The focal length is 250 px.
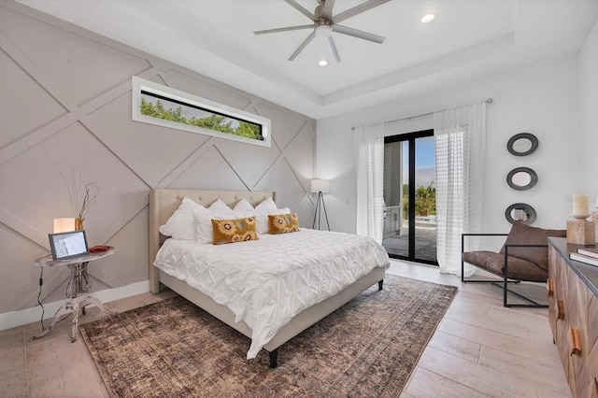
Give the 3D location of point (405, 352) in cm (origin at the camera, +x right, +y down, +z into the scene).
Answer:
(83, 120, 193)

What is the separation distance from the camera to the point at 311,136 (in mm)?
5707

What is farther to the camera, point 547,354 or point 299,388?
point 547,354

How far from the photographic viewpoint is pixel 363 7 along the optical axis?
6.98ft

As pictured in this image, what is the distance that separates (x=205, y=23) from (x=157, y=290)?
3269 millimetres

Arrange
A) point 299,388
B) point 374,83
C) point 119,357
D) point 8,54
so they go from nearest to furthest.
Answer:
point 299,388
point 119,357
point 8,54
point 374,83

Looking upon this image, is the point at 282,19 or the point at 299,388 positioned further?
the point at 282,19

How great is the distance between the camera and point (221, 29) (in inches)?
119

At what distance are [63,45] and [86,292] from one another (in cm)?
254

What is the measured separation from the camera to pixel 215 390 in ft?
5.04

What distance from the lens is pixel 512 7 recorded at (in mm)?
2584

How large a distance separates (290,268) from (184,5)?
2.92m

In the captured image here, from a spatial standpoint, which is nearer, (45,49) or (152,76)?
(45,49)

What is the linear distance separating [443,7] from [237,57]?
8.27ft

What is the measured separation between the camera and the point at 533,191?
339cm

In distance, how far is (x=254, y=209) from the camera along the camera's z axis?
396 centimetres

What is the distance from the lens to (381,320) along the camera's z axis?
2.41 meters

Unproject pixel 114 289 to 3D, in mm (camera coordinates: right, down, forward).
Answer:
(-2144, 1047, 2859)

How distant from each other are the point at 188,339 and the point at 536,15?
450 cm

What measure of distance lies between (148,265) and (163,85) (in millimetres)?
2363

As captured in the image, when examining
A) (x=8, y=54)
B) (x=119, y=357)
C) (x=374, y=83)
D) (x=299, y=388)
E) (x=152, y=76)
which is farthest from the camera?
(x=374, y=83)

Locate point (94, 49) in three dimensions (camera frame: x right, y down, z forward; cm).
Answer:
(-228, -166, 274)

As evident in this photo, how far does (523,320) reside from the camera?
240 centimetres
